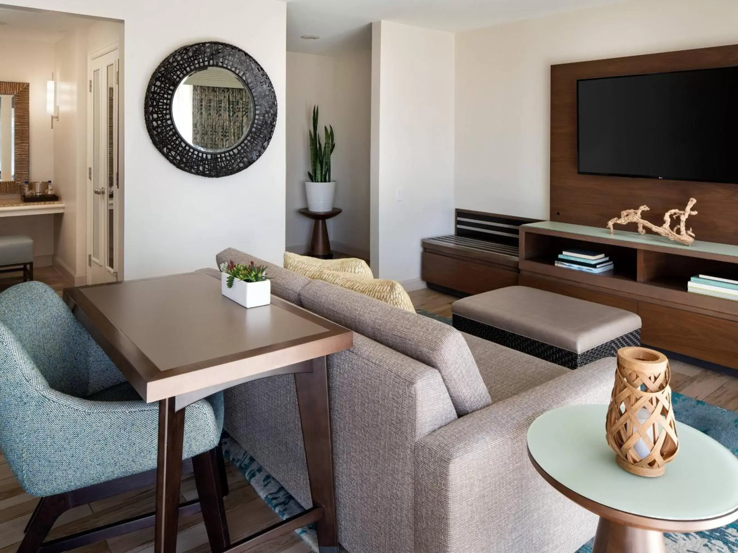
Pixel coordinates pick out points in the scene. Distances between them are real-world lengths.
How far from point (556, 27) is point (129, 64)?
121 inches

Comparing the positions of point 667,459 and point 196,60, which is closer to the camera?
point 667,459

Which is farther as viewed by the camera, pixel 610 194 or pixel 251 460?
pixel 610 194

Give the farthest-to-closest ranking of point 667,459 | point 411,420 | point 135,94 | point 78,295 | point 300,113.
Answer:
point 300,113
point 135,94
point 78,295
point 411,420
point 667,459

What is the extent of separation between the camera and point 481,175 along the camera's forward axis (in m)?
5.29

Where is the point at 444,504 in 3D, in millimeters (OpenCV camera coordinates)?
(177, 533, 1394)

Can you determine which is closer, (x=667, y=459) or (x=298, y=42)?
(x=667, y=459)

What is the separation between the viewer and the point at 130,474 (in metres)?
1.59

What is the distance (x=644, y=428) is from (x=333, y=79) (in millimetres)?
6292

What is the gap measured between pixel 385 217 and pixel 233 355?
374 cm

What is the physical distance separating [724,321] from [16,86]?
638 cm

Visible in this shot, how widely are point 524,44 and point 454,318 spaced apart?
2.60m

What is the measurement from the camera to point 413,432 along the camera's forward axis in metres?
1.49

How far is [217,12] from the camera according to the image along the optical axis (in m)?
3.95

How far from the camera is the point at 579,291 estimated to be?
410 cm

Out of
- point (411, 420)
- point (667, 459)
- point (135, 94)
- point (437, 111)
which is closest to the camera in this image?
point (667, 459)

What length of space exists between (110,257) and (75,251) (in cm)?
108

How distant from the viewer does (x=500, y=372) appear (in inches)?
89.6

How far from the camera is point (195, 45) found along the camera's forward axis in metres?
3.86

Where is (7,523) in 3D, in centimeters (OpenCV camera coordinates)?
(-125, 85, 208)

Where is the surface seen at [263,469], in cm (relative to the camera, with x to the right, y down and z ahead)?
(-42, 77, 237)

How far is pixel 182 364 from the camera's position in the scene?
1405 mm

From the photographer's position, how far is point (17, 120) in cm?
596
